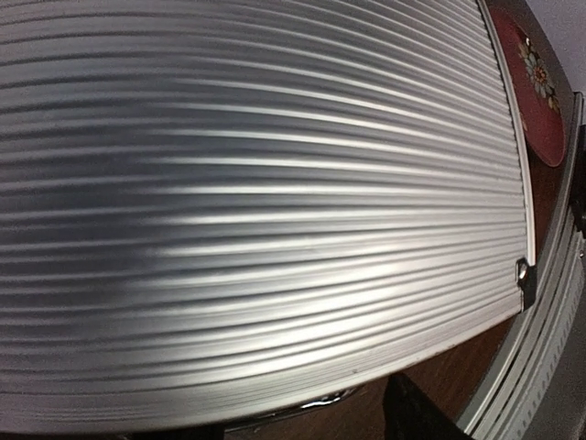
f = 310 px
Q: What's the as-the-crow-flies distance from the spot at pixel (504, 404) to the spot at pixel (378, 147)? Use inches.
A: approx 10.2 inches
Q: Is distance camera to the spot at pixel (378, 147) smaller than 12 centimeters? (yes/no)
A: Yes.
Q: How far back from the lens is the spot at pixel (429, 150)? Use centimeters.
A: 6.9 centimeters from the camera.
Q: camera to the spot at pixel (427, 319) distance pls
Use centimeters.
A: It's roughly 6.6 centimeters from the lens.
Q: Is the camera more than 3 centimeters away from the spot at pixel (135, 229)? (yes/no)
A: Yes.
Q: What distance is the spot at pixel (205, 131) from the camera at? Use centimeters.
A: Somewhere near 4.8 centimeters.
